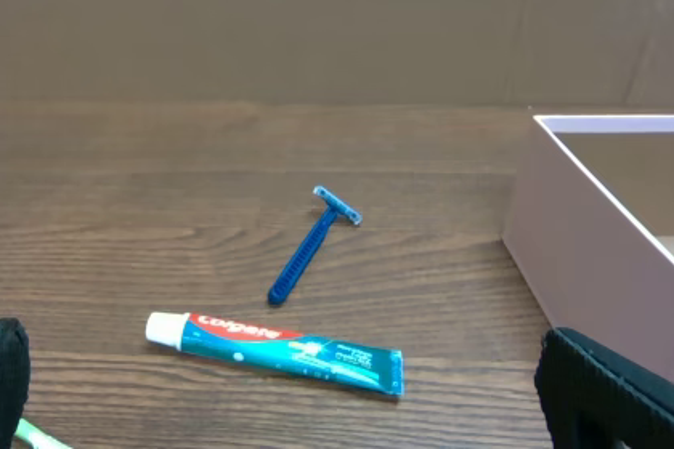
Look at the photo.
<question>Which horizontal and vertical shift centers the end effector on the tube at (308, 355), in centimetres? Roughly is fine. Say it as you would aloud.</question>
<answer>one centimetre right and fifteen centimetres down</answer>
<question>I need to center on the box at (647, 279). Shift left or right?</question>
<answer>right</answer>
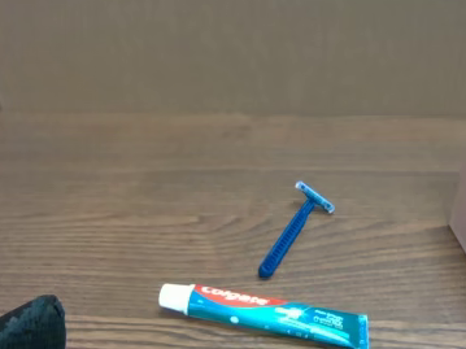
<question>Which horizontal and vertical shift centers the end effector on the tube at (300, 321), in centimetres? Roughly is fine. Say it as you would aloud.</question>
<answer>two centimetres right and fourteen centimetres down</answer>
